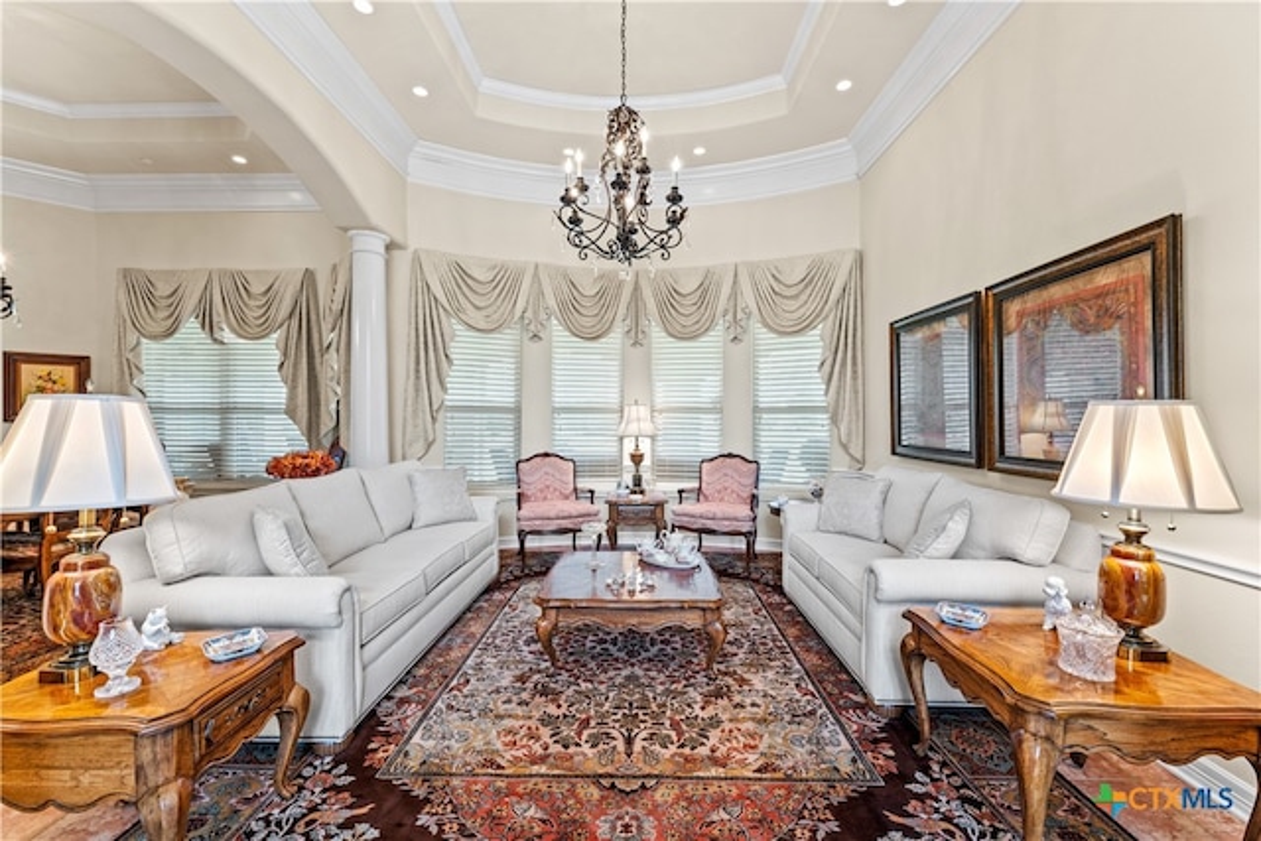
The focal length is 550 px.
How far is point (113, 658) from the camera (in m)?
1.551
